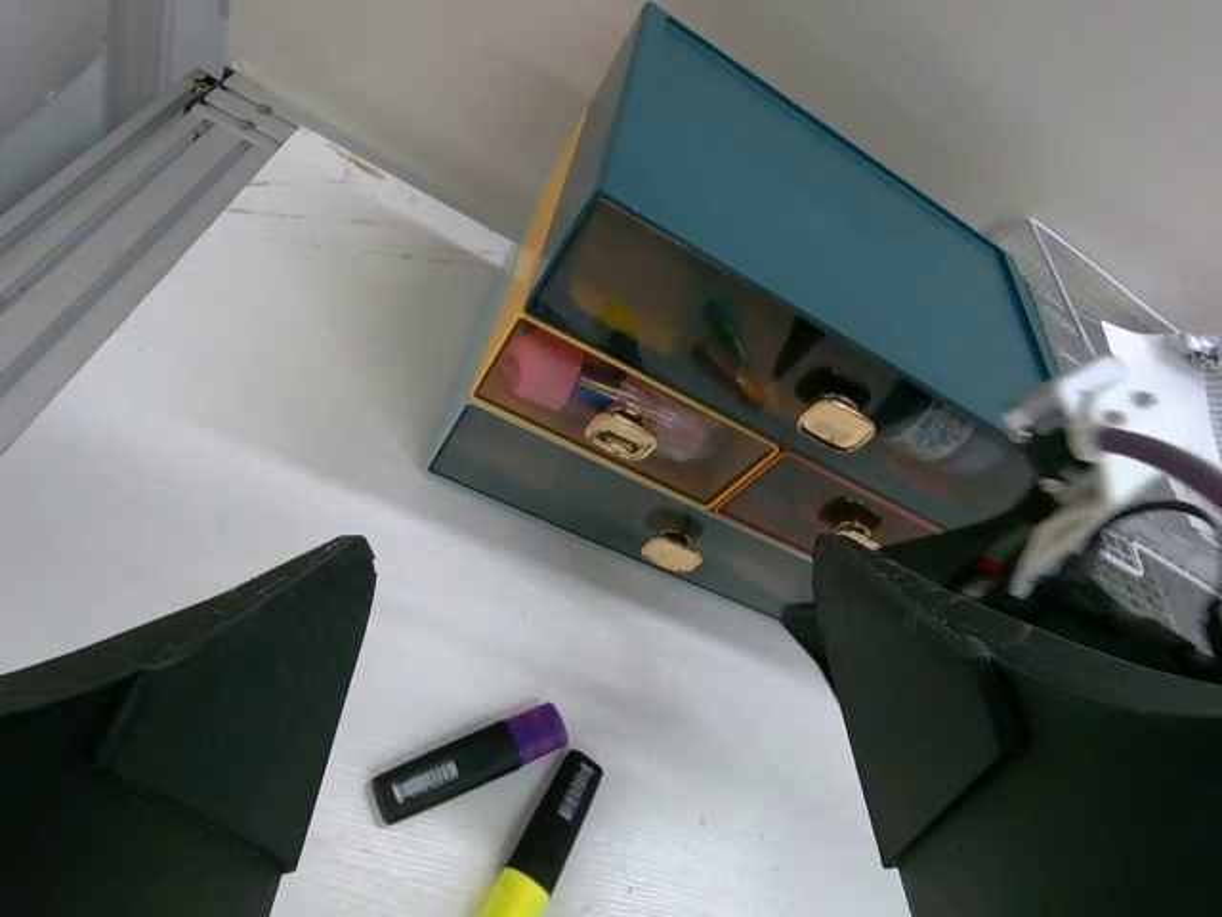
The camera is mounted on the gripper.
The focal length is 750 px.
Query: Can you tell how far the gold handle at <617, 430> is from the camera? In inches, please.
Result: 16.0
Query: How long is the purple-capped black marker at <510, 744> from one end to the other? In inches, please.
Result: 4.1
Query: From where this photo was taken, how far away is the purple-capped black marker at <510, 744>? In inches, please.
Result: 15.5
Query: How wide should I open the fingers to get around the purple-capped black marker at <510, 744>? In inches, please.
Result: 1.0
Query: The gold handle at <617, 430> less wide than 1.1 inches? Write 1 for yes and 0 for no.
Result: 0
